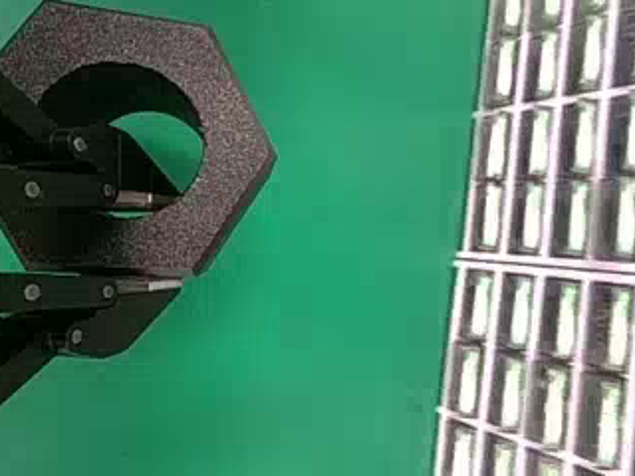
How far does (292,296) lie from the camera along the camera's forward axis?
33.7 cm

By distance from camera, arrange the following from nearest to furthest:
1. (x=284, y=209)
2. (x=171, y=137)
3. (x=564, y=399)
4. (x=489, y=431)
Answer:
(x=171, y=137) → (x=284, y=209) → (x=564, y=399) → (x=489, y=431)

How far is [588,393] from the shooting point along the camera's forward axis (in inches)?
13.56

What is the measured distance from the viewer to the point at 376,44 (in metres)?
0.379

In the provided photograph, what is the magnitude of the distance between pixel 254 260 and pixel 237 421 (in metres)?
0.117

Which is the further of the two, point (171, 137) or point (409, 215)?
point (409, 215)

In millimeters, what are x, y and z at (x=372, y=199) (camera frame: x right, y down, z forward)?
(49, -35, 383)

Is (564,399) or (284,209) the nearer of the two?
(284,209)

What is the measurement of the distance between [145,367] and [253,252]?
10.2 centimetres

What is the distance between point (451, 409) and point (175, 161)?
1.186ft

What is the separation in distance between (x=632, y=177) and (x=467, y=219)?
16.1cm

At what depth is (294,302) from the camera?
1.109ft

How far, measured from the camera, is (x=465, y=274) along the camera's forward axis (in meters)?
0.450

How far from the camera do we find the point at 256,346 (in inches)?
12.62

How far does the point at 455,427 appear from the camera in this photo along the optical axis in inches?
17.04

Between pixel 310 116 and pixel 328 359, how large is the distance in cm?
20.1

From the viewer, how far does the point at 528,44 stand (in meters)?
0.431

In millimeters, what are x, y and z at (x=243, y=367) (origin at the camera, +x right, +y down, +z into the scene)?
(-53, 94, 315)

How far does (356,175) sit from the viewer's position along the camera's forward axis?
1.215 ft

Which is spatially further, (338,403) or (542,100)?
(542,100)

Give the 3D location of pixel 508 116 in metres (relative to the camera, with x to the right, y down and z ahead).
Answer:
(0.202, -0.129, 0.437)

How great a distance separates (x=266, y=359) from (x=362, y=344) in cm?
9.6

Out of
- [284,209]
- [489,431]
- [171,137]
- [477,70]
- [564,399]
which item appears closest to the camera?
[171,137]
